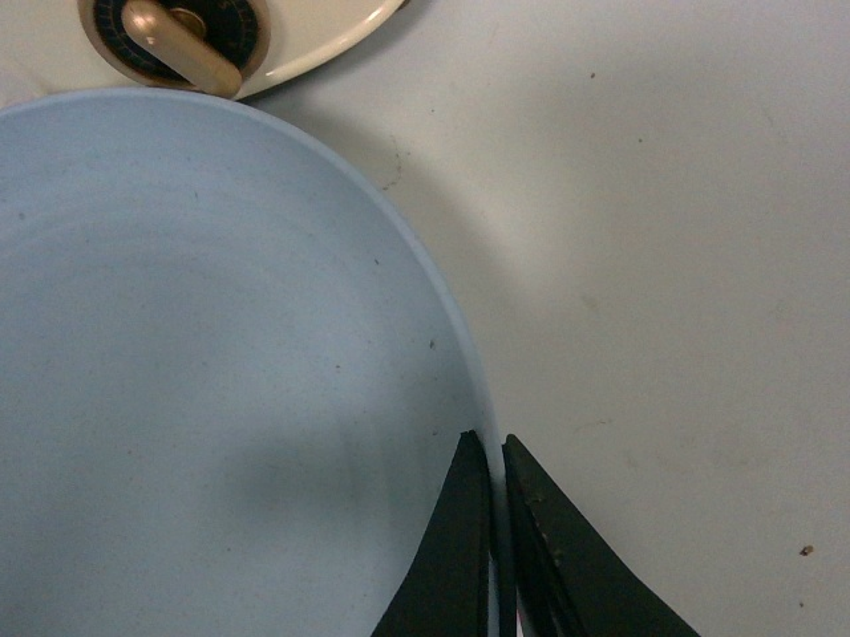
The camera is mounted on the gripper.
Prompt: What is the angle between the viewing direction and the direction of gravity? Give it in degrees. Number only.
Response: 16

